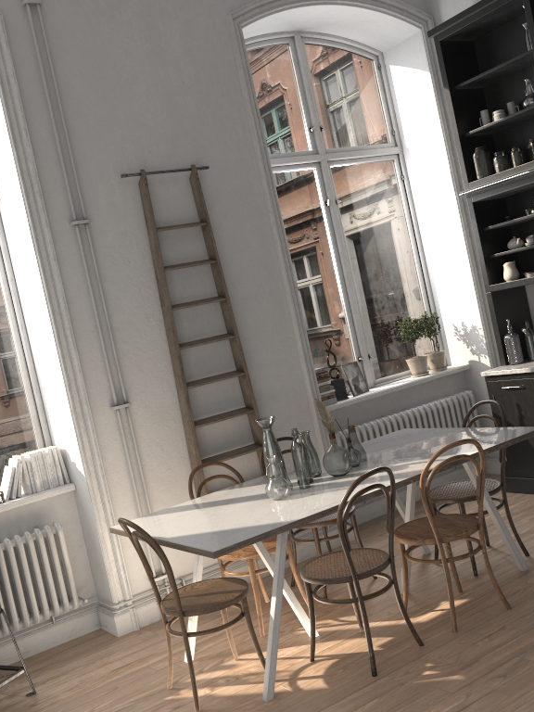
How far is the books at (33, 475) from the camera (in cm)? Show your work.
Edge pixels: (30, 451), (40, 491)
Real size ≈ 26.0 cm
Size in the image = √((40 − 30)² + (491 − 451)²) = 41 px
Focal length ≈ 820 px
Depth = focal length × real size / size in the image = 820 × 26.0 / 41 = 520.0 cm
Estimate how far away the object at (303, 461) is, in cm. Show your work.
Edge pixels: (296, 428), (305, 488)
Real size ≈ 32.5 cm
Size in the image = √((305 − 296)² + (488 − 428)²) = 61 px
Depth = focal length × real size / size in the image = 820 × 32.5 / 61 = 436.9 cm
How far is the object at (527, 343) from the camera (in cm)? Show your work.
Edge pixels: (523, 321), (532, 356)
Real size ≈ 28.5 cm
Size in the image = √((532 − 523)² + (356 − 321)²) = 36 px
Depth = focal length × real size / size in the image = 820 × 28.5 / 36 = 649.2 cm
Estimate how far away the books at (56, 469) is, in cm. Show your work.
Edge pixels: (50, 446), (60, 485)
Real size ≈ 26.1 cm
Size in the image = √((60 − 50)² + (485 − 446)²) = 40 px
Depth = focal length × real size / size in the image = 820 × 26.1 / 40 = 535.0 cm
